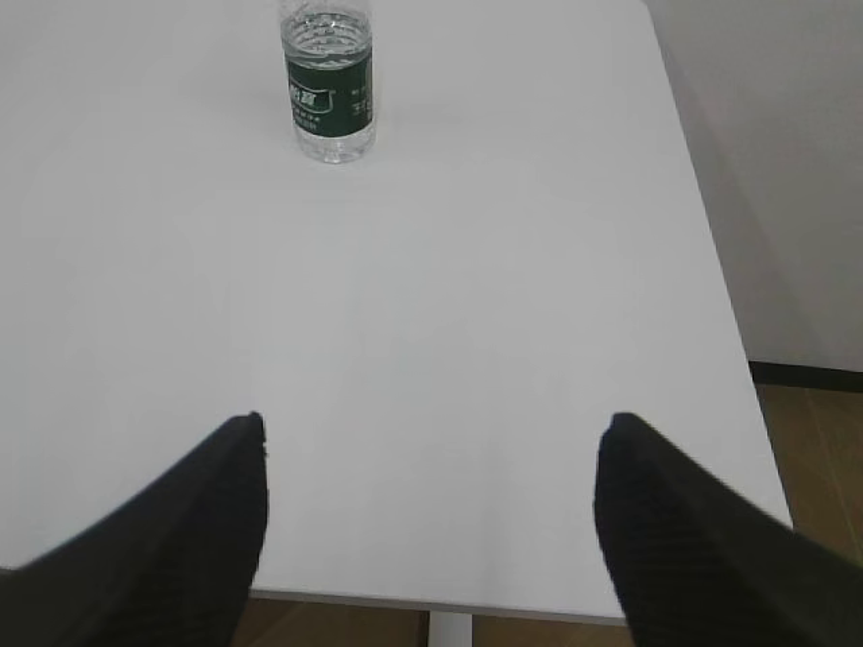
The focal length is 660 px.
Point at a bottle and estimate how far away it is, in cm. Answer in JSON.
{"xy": [326, 84], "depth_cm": 43.1}
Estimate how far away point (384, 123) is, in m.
0.52
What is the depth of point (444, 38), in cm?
59.8
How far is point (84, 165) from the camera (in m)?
0.47
